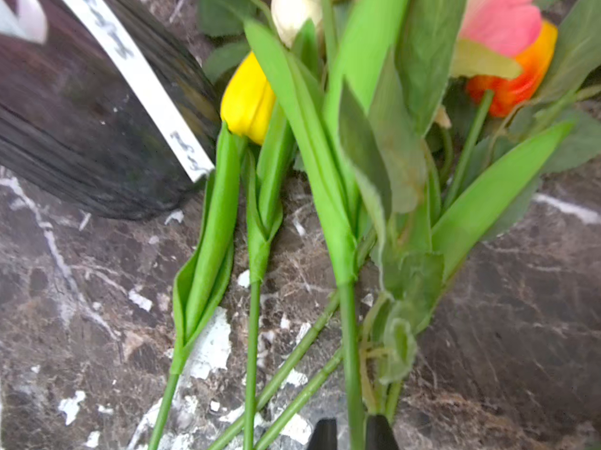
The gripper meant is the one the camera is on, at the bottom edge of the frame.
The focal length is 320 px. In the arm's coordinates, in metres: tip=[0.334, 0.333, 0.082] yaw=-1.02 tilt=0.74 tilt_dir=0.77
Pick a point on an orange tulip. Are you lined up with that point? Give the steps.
Orange tulip: pixel (521, 82)
Spot straight below the gripper: (346, 436)
Offset right in the picture ≈ 0.074 m
Offset up in the picture ≈ 0.133 m
Picture right, in the arm's axes = (cos(yaw), sin(yaw)) = (cos(-1.02), sin(-1.02)) = (0.523, -0.852)
Picture up, in the arm's axes = (-sin(yaw), cos(yaw)) = (0.852, 0.523)
Move = offset right × picture right + offset up × picture up = 0.074 × (0.523, -0.852) + 0.133 × (0.852, 0.523) = (0.152, 0.007) m
Target = tip + move = (0.334, 0.333) + (0.152, 0.007) = (0.486, 0.340) m
Length of the move = √(0.152² + 0.007²) = 0.152 m
Lined up (within 0.02 m)? 0.152 ≥ 0.02, so no
